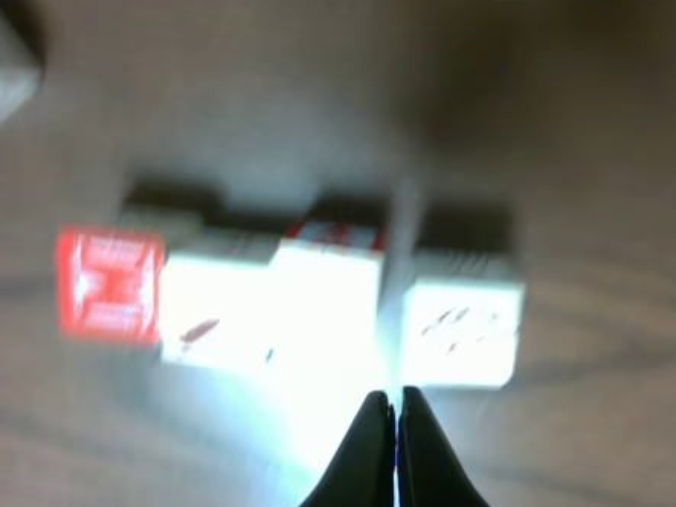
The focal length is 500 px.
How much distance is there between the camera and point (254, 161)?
162 mm

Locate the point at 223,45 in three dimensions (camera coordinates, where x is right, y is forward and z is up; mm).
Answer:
(-34, 154, 63)

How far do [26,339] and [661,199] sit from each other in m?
0.225

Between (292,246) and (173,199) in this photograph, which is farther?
(173,199)

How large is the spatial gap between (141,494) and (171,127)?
143mm

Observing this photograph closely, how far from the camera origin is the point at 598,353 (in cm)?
16.4

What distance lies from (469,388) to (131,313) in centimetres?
11.3

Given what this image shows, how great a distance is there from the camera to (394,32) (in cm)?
14.6

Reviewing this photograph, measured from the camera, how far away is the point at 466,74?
0.479 feet

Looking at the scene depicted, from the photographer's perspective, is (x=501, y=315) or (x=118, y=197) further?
(x=118, y=197)

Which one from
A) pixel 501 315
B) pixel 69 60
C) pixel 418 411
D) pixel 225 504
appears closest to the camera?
pixel 418 411

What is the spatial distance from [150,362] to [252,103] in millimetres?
100

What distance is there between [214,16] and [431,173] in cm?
8.1

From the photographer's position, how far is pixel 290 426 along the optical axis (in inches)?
7.35

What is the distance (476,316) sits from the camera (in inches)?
5.28

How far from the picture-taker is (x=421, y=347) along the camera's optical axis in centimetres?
13.9

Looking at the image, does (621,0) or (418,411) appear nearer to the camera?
(418,411)

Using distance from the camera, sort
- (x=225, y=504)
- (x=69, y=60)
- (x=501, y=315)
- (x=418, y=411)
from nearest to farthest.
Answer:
(x=418, y=411), (x=501, y=315), (x=69, y=60), (x=225, y=504)

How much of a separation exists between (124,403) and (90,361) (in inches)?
0.79

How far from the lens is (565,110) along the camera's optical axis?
145mm

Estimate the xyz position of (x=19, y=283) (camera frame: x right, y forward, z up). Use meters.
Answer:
(-0.111, 0.185, -0.010)

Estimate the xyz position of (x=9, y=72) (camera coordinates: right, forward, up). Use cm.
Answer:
(-9.4, 15.2, 5.2)

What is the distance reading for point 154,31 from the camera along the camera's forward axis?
0.155m
